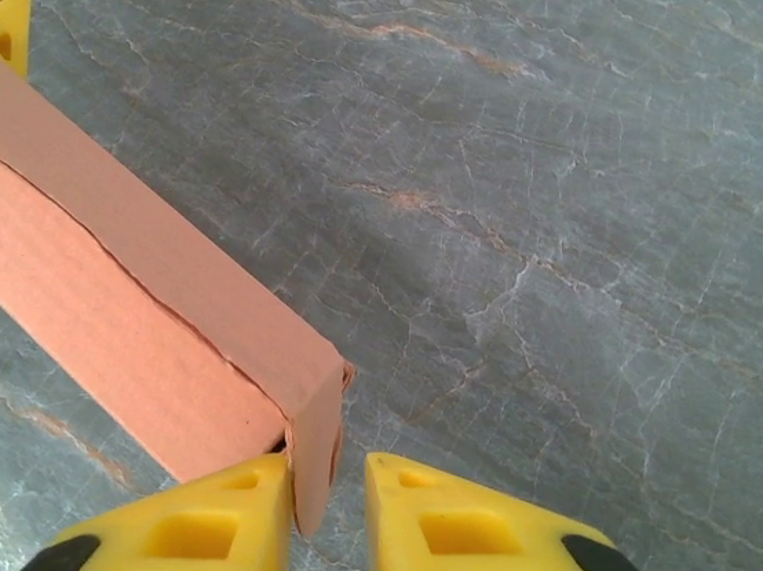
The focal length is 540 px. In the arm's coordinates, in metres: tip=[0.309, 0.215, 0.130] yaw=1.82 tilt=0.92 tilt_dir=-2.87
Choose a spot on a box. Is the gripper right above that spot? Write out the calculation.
Box: at (87, 267)
Spot straight below the gripper: (337, 513)
Gap right in the image ≈ -0.045 m
Gap up in the image ≈ 0.036 m
Image right, in the arm's axes = (cos(yaw), sin(yaw)) = (cos(1.82), sin(1.82)) = (-0.247, 0.969)
Image up, in the arm's axes = (-sin(yaw), cos(yaw)) = (-0.969, -0.247)
Move = gap right × image right + gap up × image up = -0.045 × (-0.247, 0.969) + 0.036 × (-0.969, -0.247) = (-0.024, -0.052) m
New position = tip + move = (0.309, 0.215) + (-0.024, -0.052) = (0.285, 0.163) m
Distance to move = √((-0.024)² + (-0.052)²) = 0.057 m
Lined up (within 0.02 m)? 0.057 ≥ 0.02, so no
